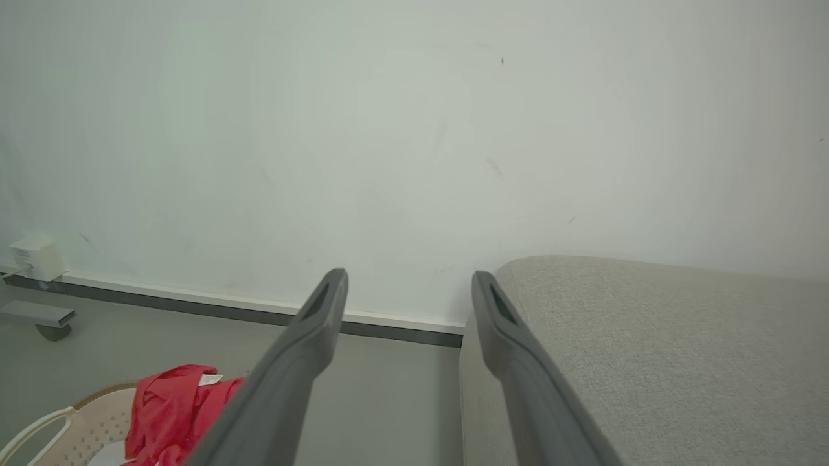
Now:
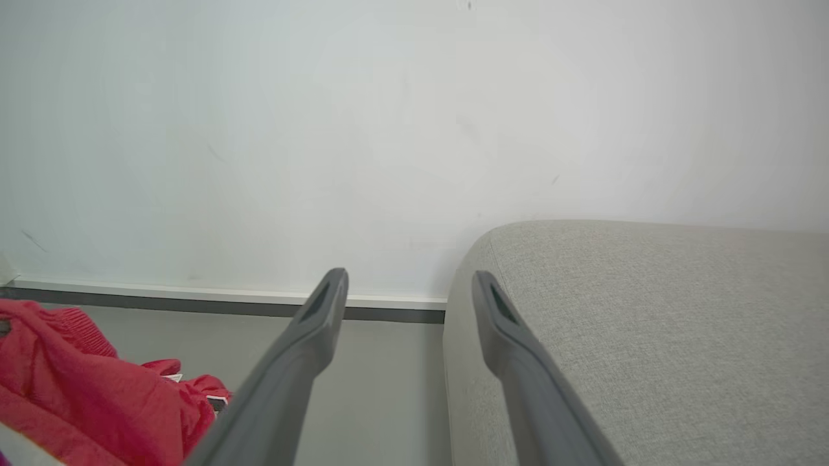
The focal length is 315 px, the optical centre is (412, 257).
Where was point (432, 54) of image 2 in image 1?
[466, 101]
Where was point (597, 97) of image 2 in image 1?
[616, 145]
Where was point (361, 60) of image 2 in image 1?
[402, 103]
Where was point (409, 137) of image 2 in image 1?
[440, 172]
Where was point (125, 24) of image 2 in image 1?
[199, 59]
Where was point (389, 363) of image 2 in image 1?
[405, 382]
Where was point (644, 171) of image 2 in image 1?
[659, 214]
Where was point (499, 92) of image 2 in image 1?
[524, 137]
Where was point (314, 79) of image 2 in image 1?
[359, 118]
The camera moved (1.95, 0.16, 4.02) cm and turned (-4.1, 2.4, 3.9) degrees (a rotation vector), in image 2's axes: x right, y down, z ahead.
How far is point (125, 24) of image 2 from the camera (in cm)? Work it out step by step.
Match in image 1: (199, 59)
Lens distortion: too large to triangulate
Estimated depth ≈ 43.0 cm
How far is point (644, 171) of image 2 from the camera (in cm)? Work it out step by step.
Match in image 1: (659, 214)
Lens distortion: small
With the camera's turn undone = (659, 214) rotated by (4.1, -2.4, -3.9) degrees = (637, 176)
Disparity in x = 637 − 644 = -7 px, too small to triangulate
Estimated depth ≈ 53.5 cm
